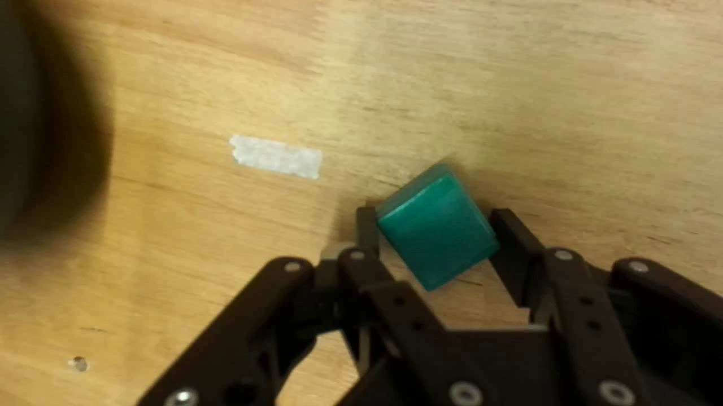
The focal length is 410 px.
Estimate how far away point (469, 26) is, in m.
0.156
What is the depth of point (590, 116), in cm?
15.5
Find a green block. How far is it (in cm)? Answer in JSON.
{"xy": [440, 231], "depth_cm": 15.1}
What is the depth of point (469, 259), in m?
0.152
